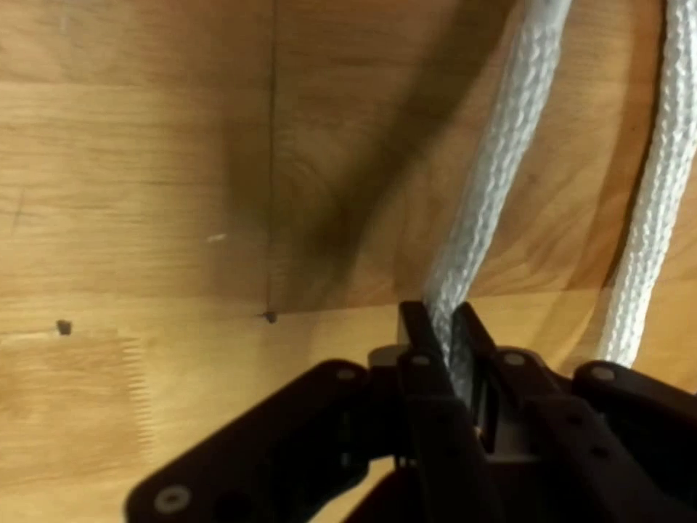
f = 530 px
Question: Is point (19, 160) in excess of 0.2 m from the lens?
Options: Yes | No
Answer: No

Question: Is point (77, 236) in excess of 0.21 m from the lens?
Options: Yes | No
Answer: No

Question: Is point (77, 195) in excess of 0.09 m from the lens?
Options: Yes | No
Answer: Yes

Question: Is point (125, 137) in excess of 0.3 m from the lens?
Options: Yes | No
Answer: No

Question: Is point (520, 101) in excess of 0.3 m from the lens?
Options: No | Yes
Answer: No

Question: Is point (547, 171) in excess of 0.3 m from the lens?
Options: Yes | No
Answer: No

